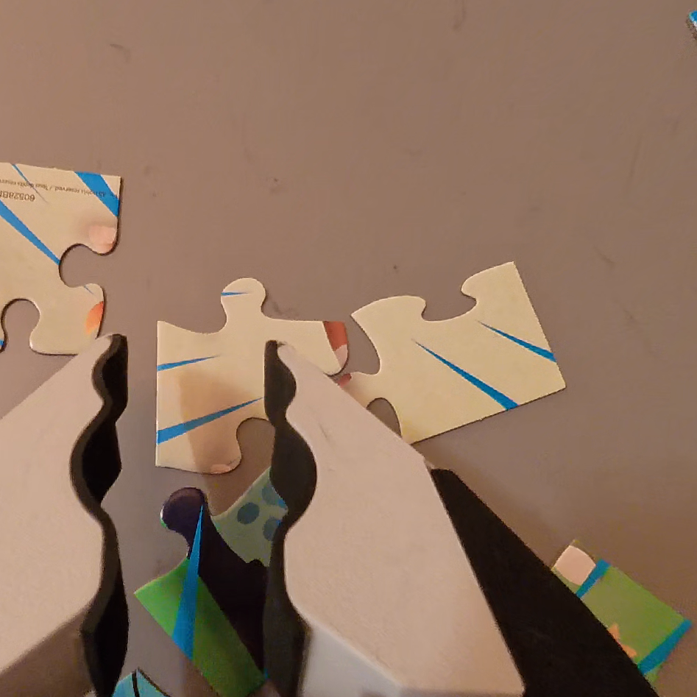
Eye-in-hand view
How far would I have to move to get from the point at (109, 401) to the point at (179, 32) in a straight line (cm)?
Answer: Best guess: 15.1 centimetres.
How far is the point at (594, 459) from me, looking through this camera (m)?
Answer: I'd estimate 0.207 metres.
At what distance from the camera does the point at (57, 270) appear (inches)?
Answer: Roughly 6.6 inches from the viewpoint.
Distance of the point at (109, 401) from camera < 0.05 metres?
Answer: No
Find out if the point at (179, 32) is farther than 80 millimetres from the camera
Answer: Yes
